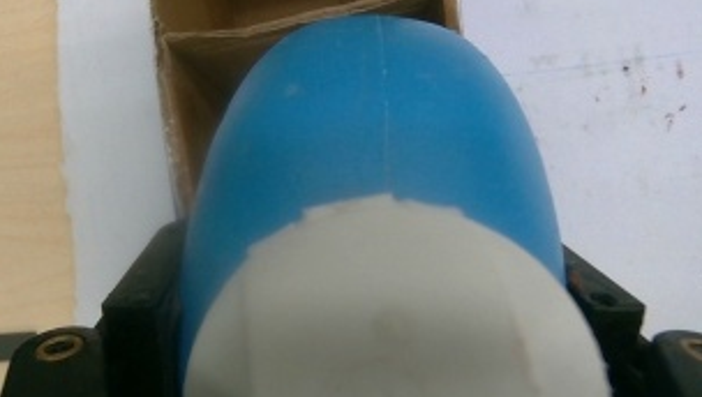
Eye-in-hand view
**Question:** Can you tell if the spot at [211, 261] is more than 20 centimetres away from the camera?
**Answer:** no

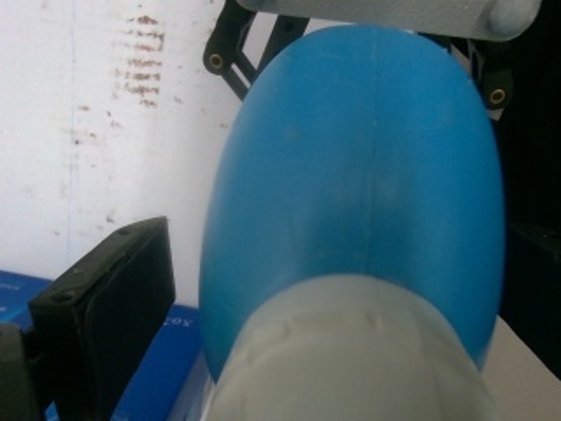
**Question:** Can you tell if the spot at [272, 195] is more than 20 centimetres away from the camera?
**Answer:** no

